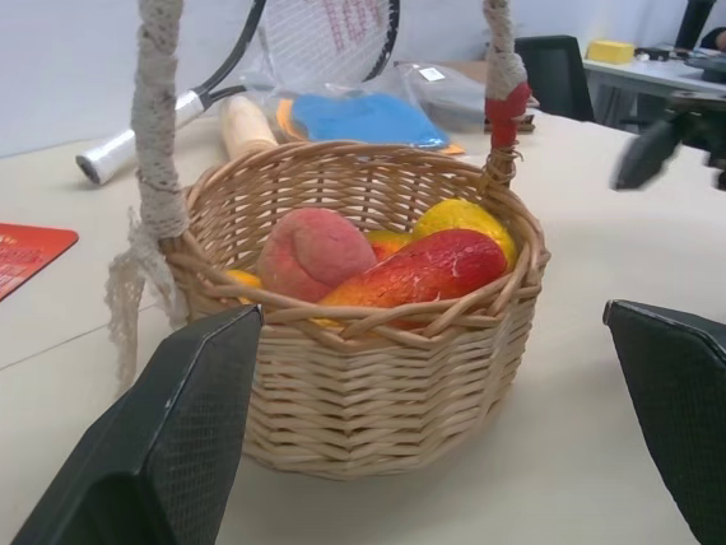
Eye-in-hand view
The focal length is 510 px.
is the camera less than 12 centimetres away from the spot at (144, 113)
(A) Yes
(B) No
(B) No

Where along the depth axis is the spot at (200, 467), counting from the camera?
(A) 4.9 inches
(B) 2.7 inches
(B) 2.7 inches

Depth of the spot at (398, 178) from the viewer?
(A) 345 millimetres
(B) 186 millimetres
(A) 345 millimetres

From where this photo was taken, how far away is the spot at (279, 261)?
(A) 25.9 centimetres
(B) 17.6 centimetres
(A) 25.9 centimetres

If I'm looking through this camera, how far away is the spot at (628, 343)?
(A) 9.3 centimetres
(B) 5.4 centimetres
(A) 9.3 centimetres

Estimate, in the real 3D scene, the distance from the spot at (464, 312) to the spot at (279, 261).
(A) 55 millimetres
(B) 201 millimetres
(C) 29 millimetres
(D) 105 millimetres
(D) 105 millimetres

